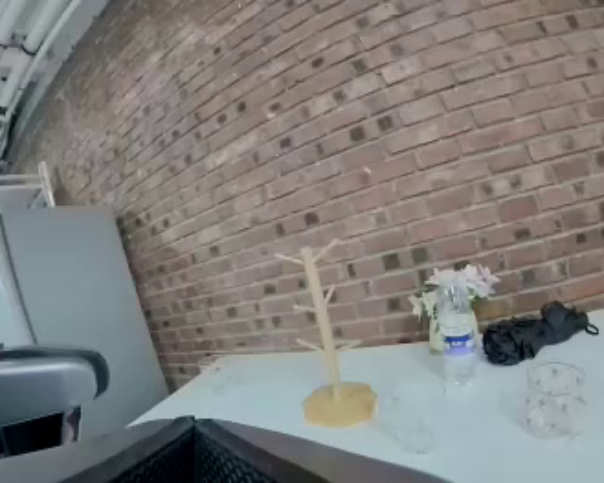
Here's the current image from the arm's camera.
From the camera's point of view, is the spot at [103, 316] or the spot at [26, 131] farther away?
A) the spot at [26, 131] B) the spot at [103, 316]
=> A) the spot at [26, 131]
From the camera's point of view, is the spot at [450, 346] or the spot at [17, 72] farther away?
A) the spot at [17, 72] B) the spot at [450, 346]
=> A) the spot at [17, 72]
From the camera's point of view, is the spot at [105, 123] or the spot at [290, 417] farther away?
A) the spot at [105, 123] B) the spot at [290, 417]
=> A) the spot at [105, 123]
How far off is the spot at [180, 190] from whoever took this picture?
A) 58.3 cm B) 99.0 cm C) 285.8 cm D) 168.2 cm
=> B) 99.0 cm
